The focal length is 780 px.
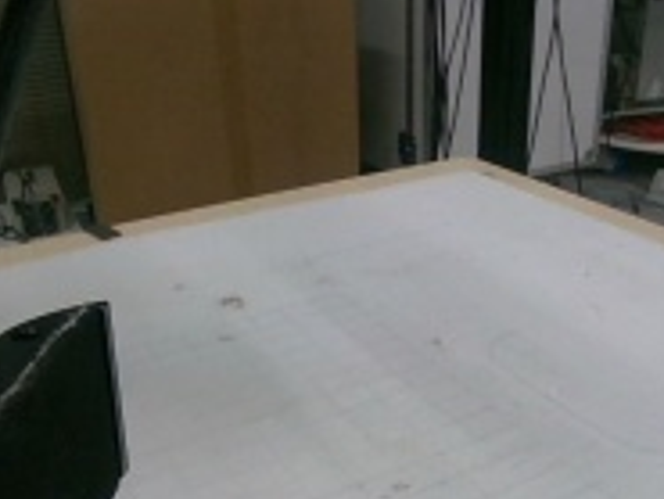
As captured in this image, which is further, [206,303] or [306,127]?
[306,127]

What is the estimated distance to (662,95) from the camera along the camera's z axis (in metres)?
3.22

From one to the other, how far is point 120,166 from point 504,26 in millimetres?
1091

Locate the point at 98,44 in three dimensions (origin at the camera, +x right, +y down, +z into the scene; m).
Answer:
(-0.588, -0.514, 2.036)

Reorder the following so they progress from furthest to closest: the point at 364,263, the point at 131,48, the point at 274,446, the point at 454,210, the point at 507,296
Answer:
the point at 131,48 > the point at 454,210 > the point at 364,263 > the point at 507,296 > the point at 274,446

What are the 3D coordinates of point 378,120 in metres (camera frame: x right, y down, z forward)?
(0.161, -0.436, 2.702)

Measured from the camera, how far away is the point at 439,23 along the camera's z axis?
5.756 feet

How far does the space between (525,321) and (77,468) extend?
0.46 m

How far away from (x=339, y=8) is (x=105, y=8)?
0.65 meters

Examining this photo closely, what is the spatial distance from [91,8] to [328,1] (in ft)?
2.13

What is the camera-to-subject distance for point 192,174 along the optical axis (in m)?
2.23

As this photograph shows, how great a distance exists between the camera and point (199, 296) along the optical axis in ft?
1.89

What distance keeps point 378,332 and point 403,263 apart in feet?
0.38

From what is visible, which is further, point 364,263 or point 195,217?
point 195,217

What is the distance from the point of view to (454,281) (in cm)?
57.7

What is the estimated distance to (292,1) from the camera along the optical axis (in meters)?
2.22

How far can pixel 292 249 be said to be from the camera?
655 millimetres

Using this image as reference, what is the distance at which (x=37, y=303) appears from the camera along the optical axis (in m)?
0.58

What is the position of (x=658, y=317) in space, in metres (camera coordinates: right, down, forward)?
(0.216, 0.045, 0.507)

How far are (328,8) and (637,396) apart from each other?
2005 millimetres

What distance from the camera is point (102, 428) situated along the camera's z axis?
9.1 cm

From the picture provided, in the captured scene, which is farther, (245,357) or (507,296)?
(507,296)

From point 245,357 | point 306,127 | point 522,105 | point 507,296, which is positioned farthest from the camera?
point 306,127
